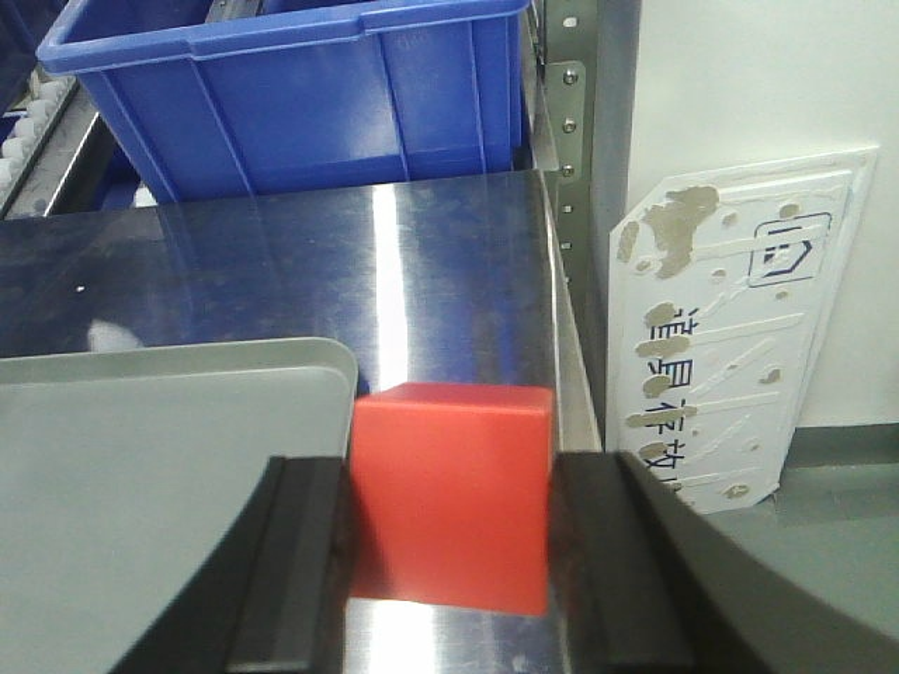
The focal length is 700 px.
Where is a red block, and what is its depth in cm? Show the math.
Location: (447, 457)
Edge pixels: (357, 494), (546, 501)
Apparent size = √((546 − 357)² + (501 − 494)²) = 189 px
Actual size ≈ 3.0 cm
Distance from the camera = focal length × actual size ÷ apparent size = 700 × 3.0 ÷ 189 = 11.1 cm
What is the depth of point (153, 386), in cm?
42.3
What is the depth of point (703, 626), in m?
0.073
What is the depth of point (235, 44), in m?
0.495
